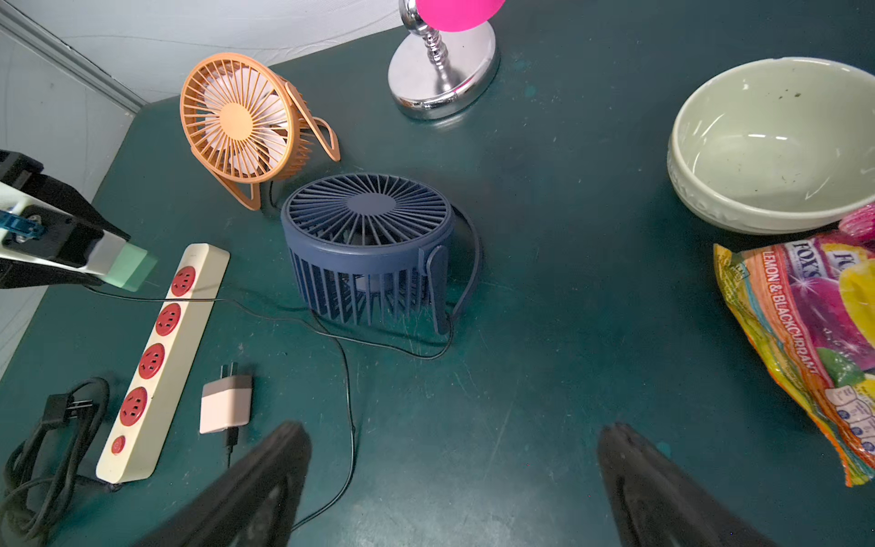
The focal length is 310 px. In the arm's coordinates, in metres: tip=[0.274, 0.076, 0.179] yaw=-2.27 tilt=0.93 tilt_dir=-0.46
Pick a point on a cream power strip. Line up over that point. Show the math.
Cream power strip: at (135, 443)
Where the gripper would land: (514, 428)
Offset right in the picture ≈ -0.395 m
Offset up in the picture ≈ -0.018 m
Picture right, in the arm's axes = (cos(yaw), sin(yaw)) = (cos(-2.27), sin(-2.27)) = (-0.644, -0.765)
Picture up, in the arm's axes = (-sin(yaw), cos(yaw)) = (0.765, -0.644)
Move = offset right × picture right + offset up × picture up = -0.395 × (-0.644, -0.765) + (-0.018) × (0.765, -0.644) = (0.241, 0.314) m
Goal = tip + move = (0.274, 0.076) + (0.241, 0.314) = (0.515, 0.390) m
Distance to move = √(0.241² + 0.314²) = 0.396 m
Already lined up (within 0.02 m)? 0.396 ≥ 0.02, so no
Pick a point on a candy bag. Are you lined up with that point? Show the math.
Candy bag: at (797, 289)
Where the gripper would land: (514, 428)
Offset right in the picture ≈ 0.171 m
Offset up in the picture ≈ 0.068 m
Picture right, in the arm's axes = (cos(yaw), sin(yaw)) = (cos(-2.27), sin(-2.27)) = (-0.644, -0.765)
Picture up, in the arm's axes = (-sin(yaw), cos(yaw)) = (0.765, -0.644)
Move = offset right × picture right + offset up × picture up = 0.171 × (-0.644, -0.765) + 0.068 × (0.765, -0.644) = (-0.058, -0.175) m
Goal = tip + move = (0.274, 0.076) + (-0.058, -0.175) = (0.216, -0.099) m
Distance to move = √((-0.058)² + (-0.175)²) = 0.184 m
Lined up (within 0.02 m)? 0.184 ≥ 0.02, so no
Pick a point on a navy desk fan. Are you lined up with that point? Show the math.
Navy desk fan: at (366, 226)
Where the gripper would land: (514, 428)
Offset right in the picture ≈ -0.082 m
Offset up in the picture ≈ 0.122 m
Picture right, in the arm's axes = (cos(yaw), sin(yaw)) = (cos(-2.27), sin(-2.27)) = (-0.644, -0.765)
Picture up, in the arm's axes = (-sin(yaw), cos(yaw)) = (0.765, -0.644)
Move = offset right × picture right + offset up × picture up = -0.082 × (-0.644, -0.765) + 0.122 × (0.765, -0.644) = (0.146, -0.016) m
Goal = tip + move = (0.274, 0.076) + (0.146, -0.016) = (0.420, 0.060) m
Distance to move = √(0.146² + (-0.016)²) = 0.147 m
Lined up (within 0.02 m)? 0.147 ≥ 0.02, so no
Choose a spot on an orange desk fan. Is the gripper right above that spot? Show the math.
Orange desk fan: at (244, 112)
Where the gripper would land: (514, 428)
Offset right in the picture ≈ -0.265 m
Offset up in the picture ≈ 0.298 m
Picture right, in the arm's axes = (cos(yaw), sin(yaw)) = (cos(-2.27), sin(-2.27)) = (-0.644, -0.765)
Picture up, in the arm's axes = (-sin(yaw), cos(yaw)) = (0.765, -0.644)
Move = offset right × picture right + offset up × picture up = -0.265 × (-0.644, -0.765) + 0.298 × (0.765, -0.644) = (0.399, 0.011) m
Goal = tip + move = (0.274, 0.076) + (0.399, 0.011) = (0.673, 0.087) m
Distance to move = √(0.399² + 0.011²) = 0.399 m
Lined up (within 0.02 m)? 0.399 ≥ 0.02, so no
